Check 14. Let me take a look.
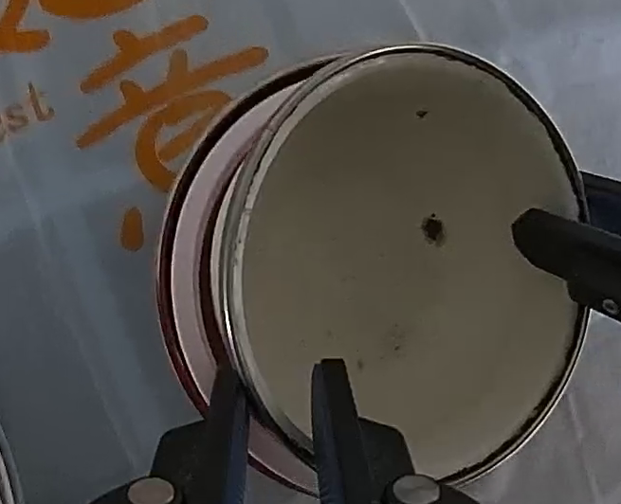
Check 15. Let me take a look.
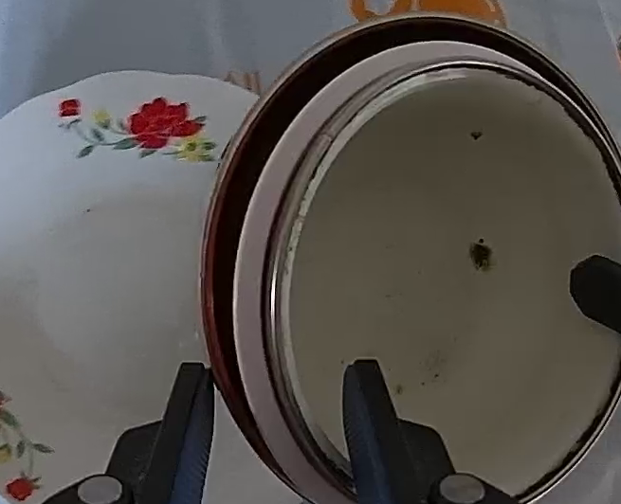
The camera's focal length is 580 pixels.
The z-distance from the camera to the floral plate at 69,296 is 216 millimetres.
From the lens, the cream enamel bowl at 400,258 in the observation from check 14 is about 171 millimetres away.
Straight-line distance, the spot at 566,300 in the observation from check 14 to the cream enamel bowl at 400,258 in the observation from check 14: 51 millimetres.
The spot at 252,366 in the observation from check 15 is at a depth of 105 millimetres.
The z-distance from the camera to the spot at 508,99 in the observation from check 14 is 147 millimetres.
